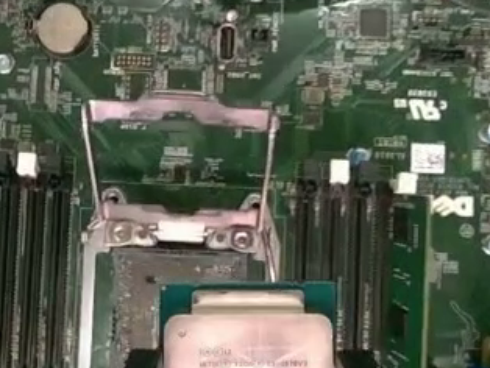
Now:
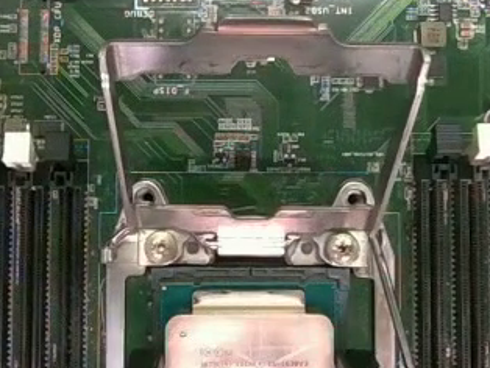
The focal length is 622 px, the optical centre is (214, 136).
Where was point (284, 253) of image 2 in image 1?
[204, 241]
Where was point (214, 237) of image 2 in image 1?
[156, 228]
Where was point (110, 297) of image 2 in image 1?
[85, 266]
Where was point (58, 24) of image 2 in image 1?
[57, 77]
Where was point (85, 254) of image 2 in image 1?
[69, 236]
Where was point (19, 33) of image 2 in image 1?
[30, 82]
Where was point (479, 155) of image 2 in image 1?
[331, 180]
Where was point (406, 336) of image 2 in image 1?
hidden
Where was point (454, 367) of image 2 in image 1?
hidden
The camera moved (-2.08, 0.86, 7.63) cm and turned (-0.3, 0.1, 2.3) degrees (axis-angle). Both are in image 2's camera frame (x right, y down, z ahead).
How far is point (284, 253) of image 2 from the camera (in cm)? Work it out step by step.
In image 1: (204, 241)
Lens distortion: small
Corrected for the turn = (204, 241) rotated by (0.3, -0.1, -2.3) degrees = (207, 238)
Disparity in x = 207 − 284 = -77 px
Pixels from centre = 207 − 214 = -7 px
Depth = (focal length × move right − pixels from centre × move ahead) ÷ disparity = (622 × (-2.08) − (-7) × 7.63) ÷ (-77) = (-1293.76 − (-53.41)) ÷ (-77) = -1240.35 ÷ (-77) = 16.1 cm
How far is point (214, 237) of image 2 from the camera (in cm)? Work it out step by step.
In image 1: (156, 228)
Lens distortion: small
Corrected for the turn = (156, 228) rotated by (0.3, -0.1, -2.3) degrees = (159, 227)
Disparity in x = 159 − 214 = -55 px
Pixels from centre = 159 − 214 = -55 px
Depth = (focal length × move right − pixels from centre × move ahead) ÷ disparity = (622 × (-2.08) − (-55) × 7.63) ÷ (-55) = (-1293.76 − (-419.65)) ÷ (-55) = -874.11 ÷ (-55) = 15.9 cm
